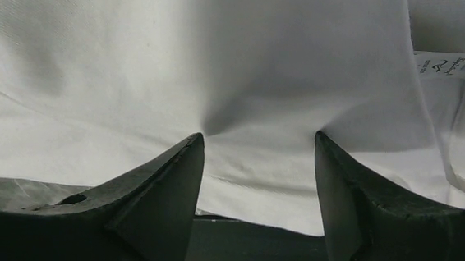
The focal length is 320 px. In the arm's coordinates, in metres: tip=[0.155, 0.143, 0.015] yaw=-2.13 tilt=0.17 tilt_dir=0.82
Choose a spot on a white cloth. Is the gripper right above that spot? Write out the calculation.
White cloth: pixel (245, 25)
Going straight down, the gripper lands at: (258, 137)
Gap right in the picture ~ -0.003 m
Gap up in the picture ~ 0.058 m
Picture right, in the arm's axes = (cos(yaw), sin(yaw)) = (cos(-2.13), sin(-2.13)) = (-0.531, -0.848)
Picture up, in the arm's axes = (-sin(yaw), cos(yaw)) = (0.848, -0.531)
Move = gap right * picture right + gap up * picture up = -0.003 * (-0.531, -0.848) + 0.058 * (0.848, -0.531) = (0.051, -0.028) m
Target = tip + move = (0.155, 0.143) + (0.051, -0.028) = (0.206, 0.115) m
Distance to move = sqrt(0.051**2 + (-0.028)**2) = 0.058 m
Lined up (within 0.02 m)? 0.058 >= 0.02, so no
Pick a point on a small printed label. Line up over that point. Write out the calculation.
Small printed label: pixel (433, 64)
Going straight down, the gripper lands at: (258, 137)
Gap right in the picture ~ 0.063 m
Gap up in the picture ~ 0.049 m
Picture right, in the arm's axes = (cos(yaw), sin(yaw)) = (cos(-2.13), sin(-2.13)) = (-0.531, -0.848)
Picture up, in the arm's axes = (-sin(yaw), cos(yaw)) = (0.848, -0.531)
Move = gap right * picture right + gap up * picture up = 0.063 * (-0.531, -0.848) + 0.049 * (0.848, -0.531) = (0.008, -0.079) m
Target = tip + move = (0.155, 0.143) + (0.008, -0.079) = (0.163, 0.064) m
Distance to move = sqrt(0.008**2 + (-0.079)**2) = 0.079 m
Lined up before the move (within 0.02 m)? 0.079 >= 0.02, so no
